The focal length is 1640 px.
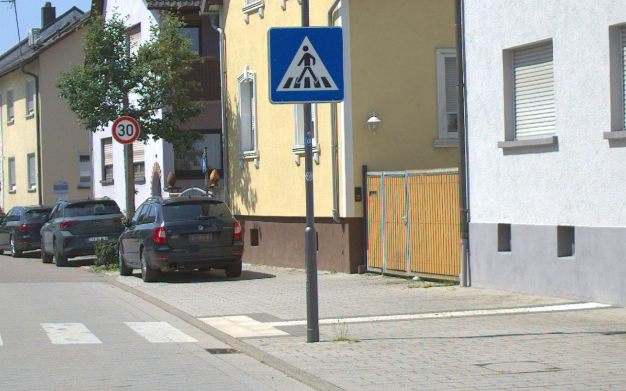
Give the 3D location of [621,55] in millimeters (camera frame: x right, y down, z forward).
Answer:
(3618, -1637, 19305)

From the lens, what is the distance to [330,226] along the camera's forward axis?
98.9 ft

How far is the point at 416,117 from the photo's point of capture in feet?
93.9

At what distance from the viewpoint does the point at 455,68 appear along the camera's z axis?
28810 mm

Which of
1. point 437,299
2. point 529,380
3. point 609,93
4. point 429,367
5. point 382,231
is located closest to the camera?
point 529,380

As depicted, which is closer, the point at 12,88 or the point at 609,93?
the point at 609,93

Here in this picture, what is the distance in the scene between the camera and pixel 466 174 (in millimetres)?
28836

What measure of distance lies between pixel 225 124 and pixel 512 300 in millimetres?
22922

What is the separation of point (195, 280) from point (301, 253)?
357 centimetres

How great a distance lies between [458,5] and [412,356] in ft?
49.1

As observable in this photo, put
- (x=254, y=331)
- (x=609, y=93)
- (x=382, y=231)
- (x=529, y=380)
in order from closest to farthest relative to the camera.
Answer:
(x=529, y=380)
(x=254, y=331)
(x=609, y=93)
(x=382, y=231)

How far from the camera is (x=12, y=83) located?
69512 millimetres

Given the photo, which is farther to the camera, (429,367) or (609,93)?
(609,93)

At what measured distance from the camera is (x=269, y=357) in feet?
50.0

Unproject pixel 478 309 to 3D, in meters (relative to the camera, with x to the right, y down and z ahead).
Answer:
(1.99, 1.37, 19.81)

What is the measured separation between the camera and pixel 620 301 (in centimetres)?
1943

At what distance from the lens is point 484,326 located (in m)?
17.6

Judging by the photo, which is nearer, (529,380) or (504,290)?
(529,380)

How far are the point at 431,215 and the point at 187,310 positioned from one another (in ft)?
19.5

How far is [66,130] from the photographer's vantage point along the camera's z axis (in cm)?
5927

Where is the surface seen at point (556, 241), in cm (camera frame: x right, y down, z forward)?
(315, 59, 2124)

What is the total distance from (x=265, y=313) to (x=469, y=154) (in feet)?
30.1

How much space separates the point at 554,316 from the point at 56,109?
42.6m
